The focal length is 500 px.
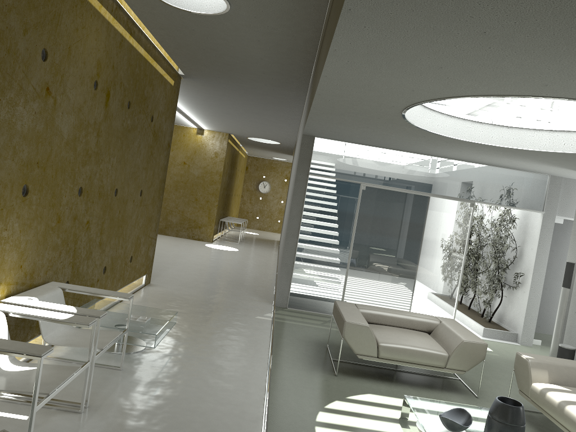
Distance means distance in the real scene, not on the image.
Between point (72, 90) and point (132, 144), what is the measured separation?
1806mm

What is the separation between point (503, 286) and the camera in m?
8.35

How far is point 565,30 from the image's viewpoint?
7.77 feet

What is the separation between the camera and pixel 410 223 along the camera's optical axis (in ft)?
25.3

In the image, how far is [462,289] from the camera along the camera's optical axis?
964 cm

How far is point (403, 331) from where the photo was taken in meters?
5.62

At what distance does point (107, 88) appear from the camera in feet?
16.1

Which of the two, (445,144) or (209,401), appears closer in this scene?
(209,401)

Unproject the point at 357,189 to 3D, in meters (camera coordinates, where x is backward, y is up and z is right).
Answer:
(-7.72, 0.41, 1.08)

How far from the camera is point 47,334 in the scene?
377cm

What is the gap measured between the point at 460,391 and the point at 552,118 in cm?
303

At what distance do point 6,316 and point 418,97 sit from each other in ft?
11.9

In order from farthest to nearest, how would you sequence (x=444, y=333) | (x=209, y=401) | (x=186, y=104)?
(x=186, y=104), (x=444, y=333), (x=209, y=401)

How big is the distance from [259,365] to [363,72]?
2999mm

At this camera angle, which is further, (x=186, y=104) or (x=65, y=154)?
(x=186, y=104)

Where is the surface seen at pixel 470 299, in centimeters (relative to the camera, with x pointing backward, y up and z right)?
(-1002, -168, 367)

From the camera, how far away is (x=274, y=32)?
494 centimetres

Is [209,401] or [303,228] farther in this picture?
[303,228]

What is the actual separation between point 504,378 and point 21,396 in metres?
5.09

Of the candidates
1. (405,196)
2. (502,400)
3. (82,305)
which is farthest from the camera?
(405,196)

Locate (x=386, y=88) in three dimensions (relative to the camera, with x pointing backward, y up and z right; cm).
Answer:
(-402, 103, 80)

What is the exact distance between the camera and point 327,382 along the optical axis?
190 inches

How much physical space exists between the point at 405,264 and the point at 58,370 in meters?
5.61
